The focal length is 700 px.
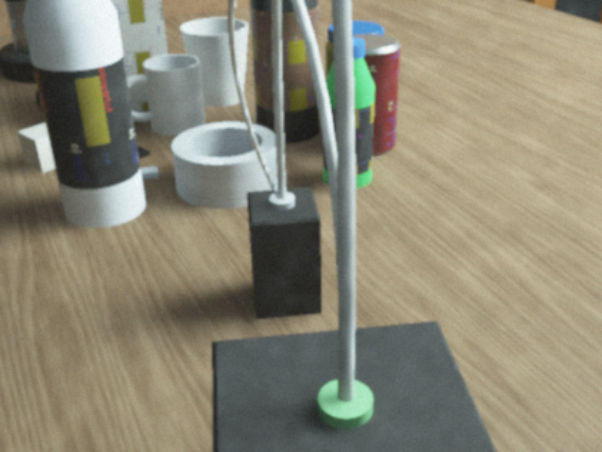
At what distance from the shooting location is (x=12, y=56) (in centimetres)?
102.5

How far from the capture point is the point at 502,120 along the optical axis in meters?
0.872

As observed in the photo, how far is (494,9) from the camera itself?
1.374 m

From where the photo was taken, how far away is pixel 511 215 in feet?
2.185

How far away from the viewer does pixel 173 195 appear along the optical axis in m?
0.716

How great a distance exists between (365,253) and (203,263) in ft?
0.459

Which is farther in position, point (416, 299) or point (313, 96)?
point (313, 96)

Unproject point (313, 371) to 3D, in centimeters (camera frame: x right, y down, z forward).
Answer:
(0.5, 5.5, 26.4)

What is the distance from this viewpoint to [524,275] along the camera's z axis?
0.578 metres

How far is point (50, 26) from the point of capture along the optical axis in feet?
1.866

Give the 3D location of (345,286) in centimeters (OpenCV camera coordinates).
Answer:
(1.4, 2.0, 22.6)

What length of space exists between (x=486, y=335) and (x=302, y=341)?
27.2 centimetres

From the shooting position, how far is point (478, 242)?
0.625m

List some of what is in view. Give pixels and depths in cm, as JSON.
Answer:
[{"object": "bottle", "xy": [80, 73], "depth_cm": 58.9}, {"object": "mug", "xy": [172, 93], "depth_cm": 82.3}, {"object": "cup", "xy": [216, 57], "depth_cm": 89.0}]

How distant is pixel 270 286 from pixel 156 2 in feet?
1.534

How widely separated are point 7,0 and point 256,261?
0.687 m
